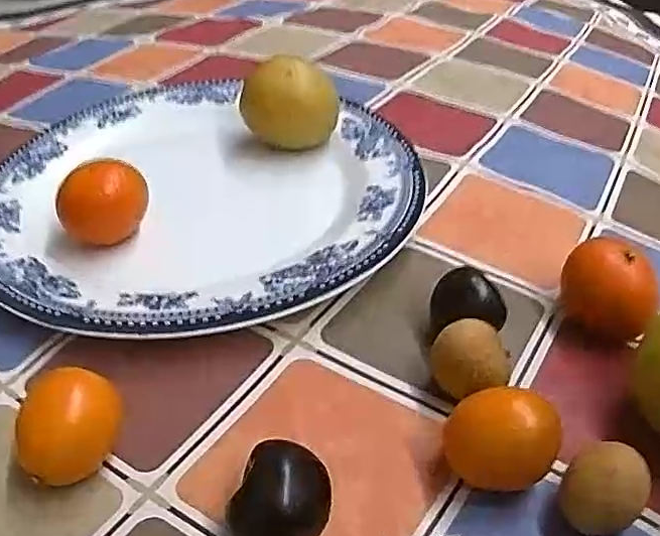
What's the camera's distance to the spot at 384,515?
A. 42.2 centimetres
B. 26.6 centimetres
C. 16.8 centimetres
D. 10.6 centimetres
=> C.
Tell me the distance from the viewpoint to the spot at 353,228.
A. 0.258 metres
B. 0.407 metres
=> A.
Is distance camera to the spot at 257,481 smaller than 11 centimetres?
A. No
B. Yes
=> A.
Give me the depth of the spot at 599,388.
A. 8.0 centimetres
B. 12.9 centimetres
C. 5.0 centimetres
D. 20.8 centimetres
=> D.
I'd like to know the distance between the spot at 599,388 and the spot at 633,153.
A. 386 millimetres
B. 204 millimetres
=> B.
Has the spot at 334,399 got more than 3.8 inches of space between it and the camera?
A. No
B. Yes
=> B.
